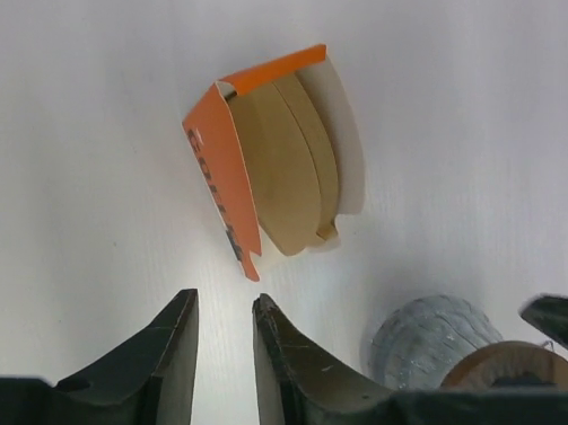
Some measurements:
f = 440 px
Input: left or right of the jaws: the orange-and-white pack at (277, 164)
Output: right
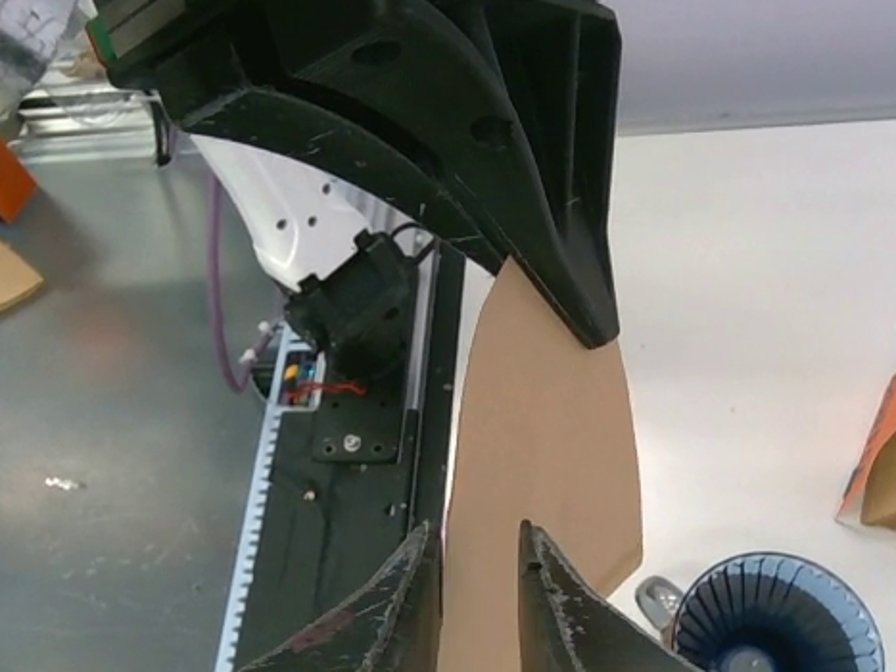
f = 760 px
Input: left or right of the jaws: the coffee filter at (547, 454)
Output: right
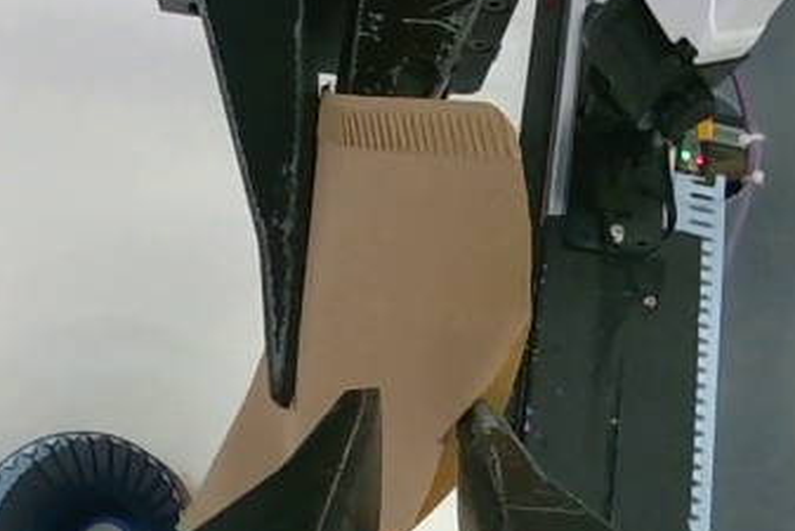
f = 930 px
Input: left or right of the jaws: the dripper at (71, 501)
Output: left
